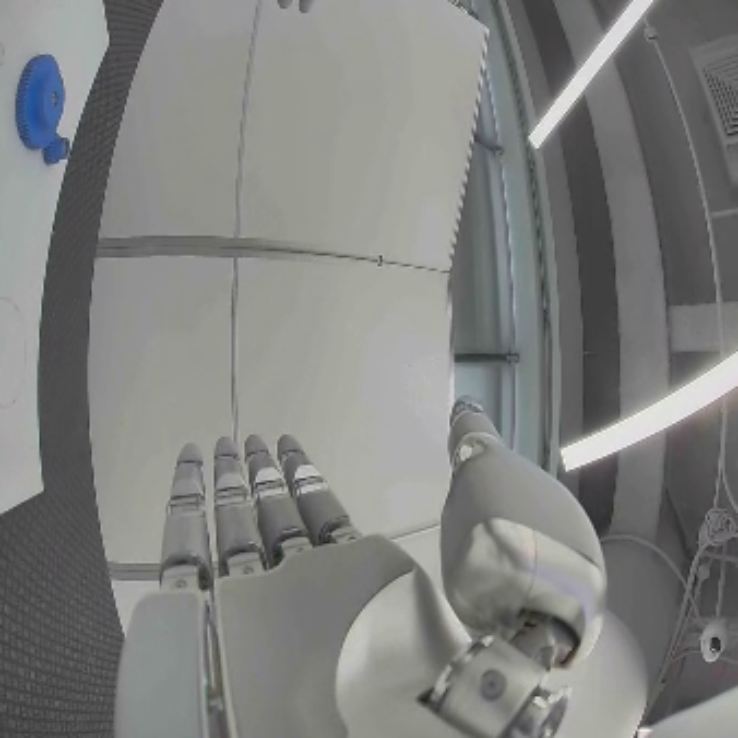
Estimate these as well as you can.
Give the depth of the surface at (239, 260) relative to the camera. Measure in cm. 96.6 centimetres
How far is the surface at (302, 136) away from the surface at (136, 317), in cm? 78.0 centimetres
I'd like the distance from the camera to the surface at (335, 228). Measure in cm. 107.5 centimetres
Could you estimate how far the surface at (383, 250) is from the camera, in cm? 117.3 centimetres
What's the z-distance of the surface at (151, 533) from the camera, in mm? 875 millimetres
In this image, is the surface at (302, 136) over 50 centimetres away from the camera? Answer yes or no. yes
